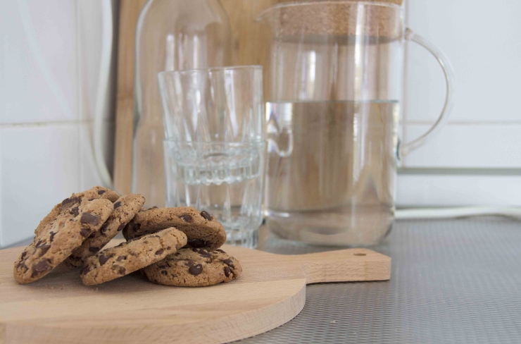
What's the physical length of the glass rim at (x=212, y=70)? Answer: 7.8 centimeters
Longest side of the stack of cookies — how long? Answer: 12.5 centimeters
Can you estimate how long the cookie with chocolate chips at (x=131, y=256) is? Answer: 6.5 centimeters
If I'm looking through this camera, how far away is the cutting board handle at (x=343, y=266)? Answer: 55.4 centimeters
